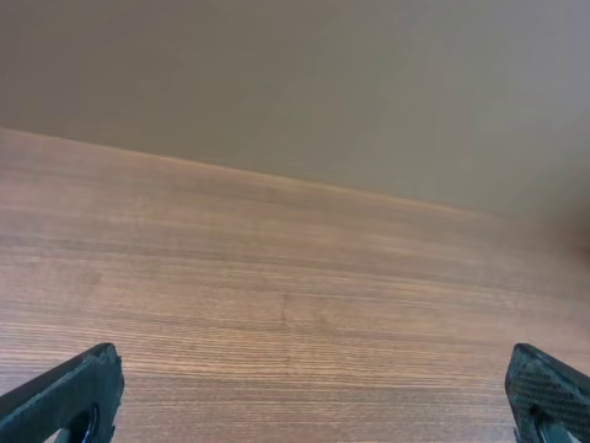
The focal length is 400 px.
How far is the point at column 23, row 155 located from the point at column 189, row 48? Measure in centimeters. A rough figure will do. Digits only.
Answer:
24
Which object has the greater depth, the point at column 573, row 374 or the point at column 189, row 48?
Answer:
point at column 189, row 48
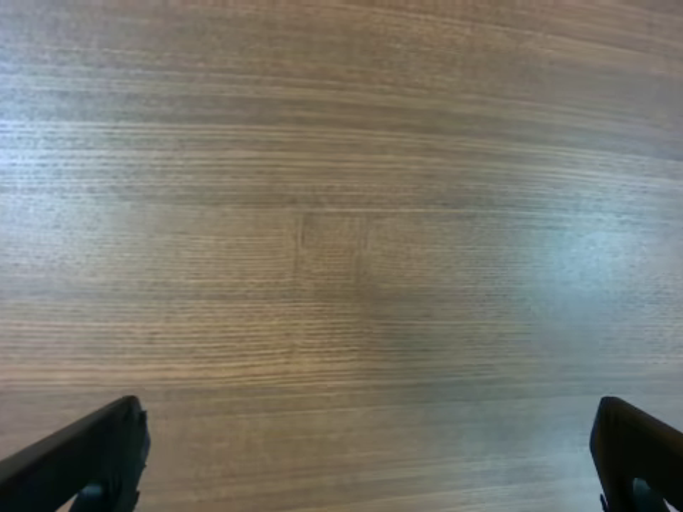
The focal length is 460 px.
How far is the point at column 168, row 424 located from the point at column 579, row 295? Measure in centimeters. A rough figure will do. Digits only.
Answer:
27
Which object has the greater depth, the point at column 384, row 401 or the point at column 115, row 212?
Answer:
point at column 384, row 401
